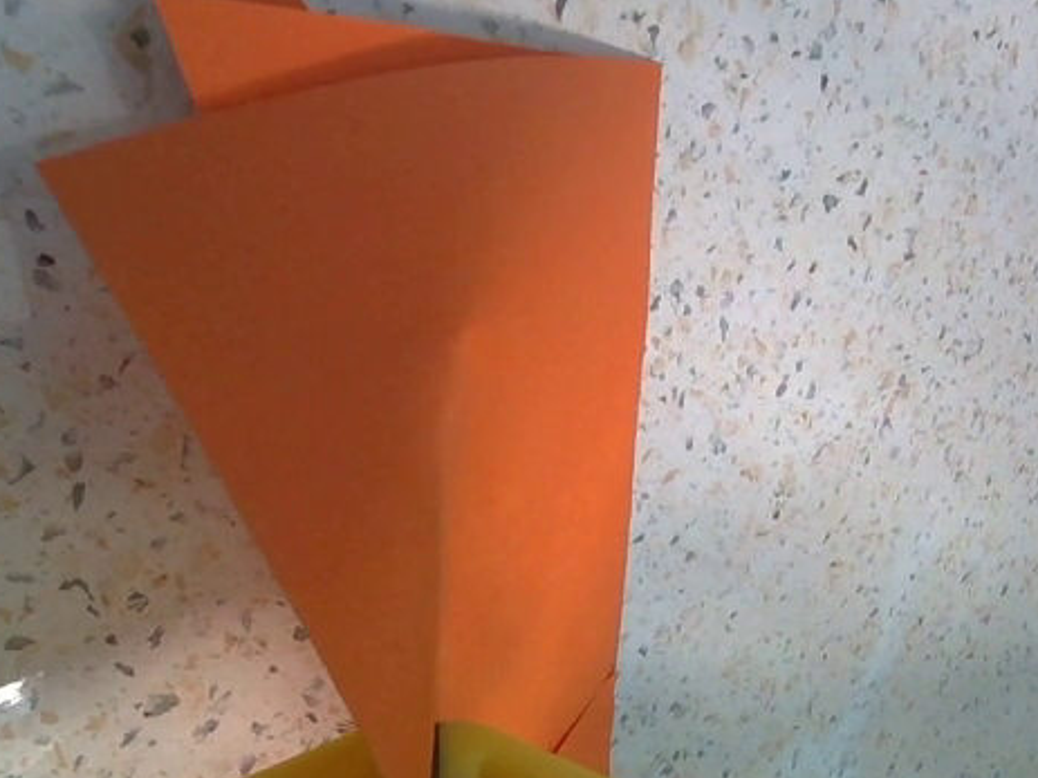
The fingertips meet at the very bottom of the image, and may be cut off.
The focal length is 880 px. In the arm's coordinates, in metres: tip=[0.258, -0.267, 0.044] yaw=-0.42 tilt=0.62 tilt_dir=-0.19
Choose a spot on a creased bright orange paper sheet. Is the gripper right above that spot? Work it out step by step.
Creased bright orange paper sheet: pixel (375, 265)
Spot straight below the gripper: (288, 628)
Error right in the picture: about 0.009 m
Error up in the picture: about 0.050 m
Picture right, in the arm's axes = (cos(yaw), sin(yaw)) = (cos(-0.42), sin(-0.42)) = (0.913, -0.408)
Picture up, in the arm's axes = (-sin(yaw), cos(yaw)) = (0.408, 0.913)
Move = error right * picture right + error up * picture up = 0.009 * (0.913, -0.408) + 0.050 * (0.408, 0.913) = (0.029, 0.042) m
Target = tip + move = (0.258, -0.267) + (0.029, 0.042) = (0.287, -0.225) m
Length of the move = sqrt(0.029^2 + 0.042^2) = 0.051 m
Lined up (within 0.02 m)? 0.051 >= 0.02, so no
